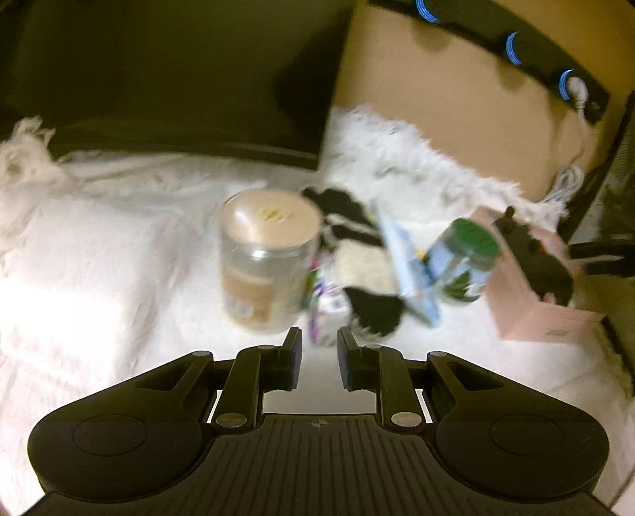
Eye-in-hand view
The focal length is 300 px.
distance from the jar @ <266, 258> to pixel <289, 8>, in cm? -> 23.6 cm
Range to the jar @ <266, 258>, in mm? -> 192 mm
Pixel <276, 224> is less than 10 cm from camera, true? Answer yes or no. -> no
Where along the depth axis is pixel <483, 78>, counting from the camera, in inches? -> 13.7 in
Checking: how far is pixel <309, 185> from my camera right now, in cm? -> 37.7 cm
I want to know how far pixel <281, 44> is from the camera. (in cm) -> 22.6 cm
